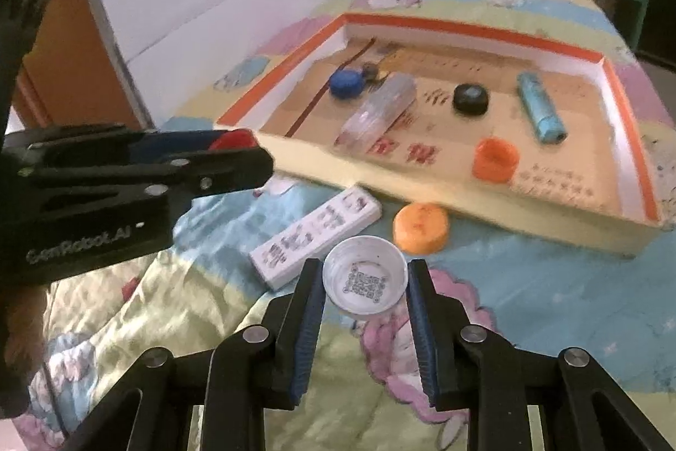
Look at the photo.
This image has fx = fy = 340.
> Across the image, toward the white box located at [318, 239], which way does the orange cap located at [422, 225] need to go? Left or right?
left
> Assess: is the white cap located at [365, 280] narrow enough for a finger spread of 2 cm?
no
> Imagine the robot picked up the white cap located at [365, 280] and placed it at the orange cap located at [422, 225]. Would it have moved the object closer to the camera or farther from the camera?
farther
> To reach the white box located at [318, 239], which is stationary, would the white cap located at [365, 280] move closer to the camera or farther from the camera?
farther
